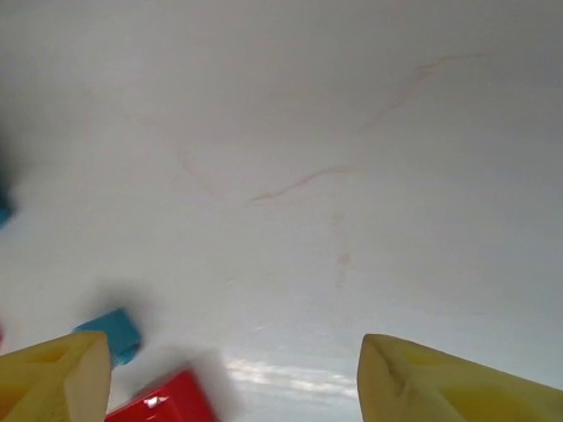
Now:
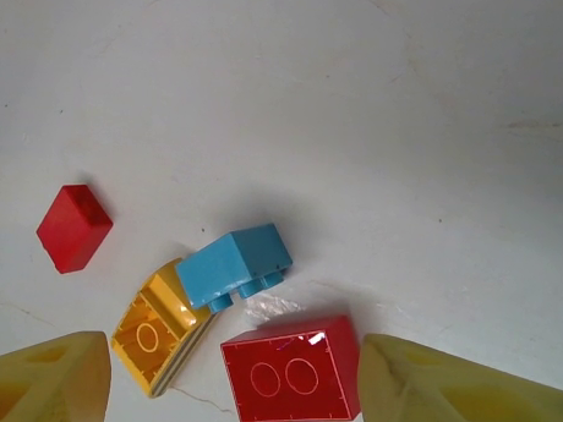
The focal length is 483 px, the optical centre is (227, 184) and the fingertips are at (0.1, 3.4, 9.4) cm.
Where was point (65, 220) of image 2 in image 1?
out of view
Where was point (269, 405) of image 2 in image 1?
out of view
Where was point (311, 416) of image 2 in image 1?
out of view
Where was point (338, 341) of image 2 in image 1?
[184, 393]
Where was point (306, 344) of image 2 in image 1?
[158, 402]
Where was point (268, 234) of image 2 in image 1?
[119, 317]
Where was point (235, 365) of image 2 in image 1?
out of view
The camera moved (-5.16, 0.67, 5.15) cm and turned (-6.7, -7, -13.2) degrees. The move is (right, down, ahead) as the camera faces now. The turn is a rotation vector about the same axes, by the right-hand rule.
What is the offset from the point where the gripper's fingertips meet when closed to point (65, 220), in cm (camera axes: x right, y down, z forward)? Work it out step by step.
In image 1: out of view, so can't triangulate
Depth ≈ 25.7 cm
Right of the camera = (x − centre x) × depth / focal length = (65 − 227) × 25.7 / 483 = -8.6 cm
Down from the camera = (y − centre y) × depth / focal length = (220 − 184) × 25.7 / 483 = 1.9 cm
Offset = (right, down, depth) − fingertips = (-8.6, 1.9, 25.7) − (0.1, 3.4, 9.4) = (-8.7, -1.5, 16.3) cm
If I closed now, would that point be between the fingertips? no
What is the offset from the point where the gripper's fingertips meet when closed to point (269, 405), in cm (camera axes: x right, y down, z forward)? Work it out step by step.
In image 1: out of view, so can't triangulate
Depth ≈ 18.0 cm
Right of the camera = (x − centre x) × depth / focal length = (269 − 227) × 18.0 / 483 = 1.6 cm
Down from the camera = (y − centre y) × depth / focal length = (405 − 184) × 18.0 / 483 = 8.2 cm
Offset = (right, down, depth) − fingertips = (1.6, 8.2, 18.0) − (0.1, 3.4, 9.4) = (1.5, 4.8, 8.6) cm
If I closed now, would that point be between the fingertips? no
